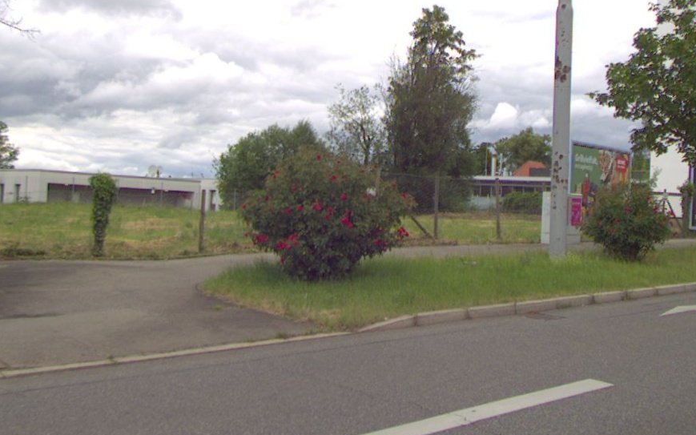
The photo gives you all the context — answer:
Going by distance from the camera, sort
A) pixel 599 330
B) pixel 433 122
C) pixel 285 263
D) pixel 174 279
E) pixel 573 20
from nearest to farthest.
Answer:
pixel 599 330 < pixel 285 263 < pixel 174 279 < pixel 573 20 < pixel 433 122

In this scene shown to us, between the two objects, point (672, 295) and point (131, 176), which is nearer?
point (672, 295)

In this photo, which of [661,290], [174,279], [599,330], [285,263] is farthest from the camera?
[661,290]

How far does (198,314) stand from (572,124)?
10.0 meters

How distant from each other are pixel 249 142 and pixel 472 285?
4011 centimetres

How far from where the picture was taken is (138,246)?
55.6 feet

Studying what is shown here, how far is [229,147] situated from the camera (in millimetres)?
49926

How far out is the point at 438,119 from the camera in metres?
53.7

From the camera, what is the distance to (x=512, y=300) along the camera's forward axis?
1125 centimetres

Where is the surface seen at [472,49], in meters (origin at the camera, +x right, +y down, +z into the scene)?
(9.49, -12.44, 60.94)

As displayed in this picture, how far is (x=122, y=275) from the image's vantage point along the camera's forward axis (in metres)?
12.6

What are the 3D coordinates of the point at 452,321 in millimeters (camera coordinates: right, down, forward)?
(1307, 1252, 10058)

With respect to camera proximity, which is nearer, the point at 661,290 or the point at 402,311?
the point at 402,311

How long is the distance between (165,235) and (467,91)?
4632cm

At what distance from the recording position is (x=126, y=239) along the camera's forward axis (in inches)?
685

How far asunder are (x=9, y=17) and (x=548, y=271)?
22.5 m

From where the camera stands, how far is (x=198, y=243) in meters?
17.2

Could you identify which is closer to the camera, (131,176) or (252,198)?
(252,198)

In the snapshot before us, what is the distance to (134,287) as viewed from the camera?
37.5ft

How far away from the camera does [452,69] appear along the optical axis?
59.6 m

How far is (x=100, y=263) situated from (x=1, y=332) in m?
6.21

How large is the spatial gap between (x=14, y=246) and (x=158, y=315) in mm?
5735

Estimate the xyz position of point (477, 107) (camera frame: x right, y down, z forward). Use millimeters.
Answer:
(9586, -7869, 59061)
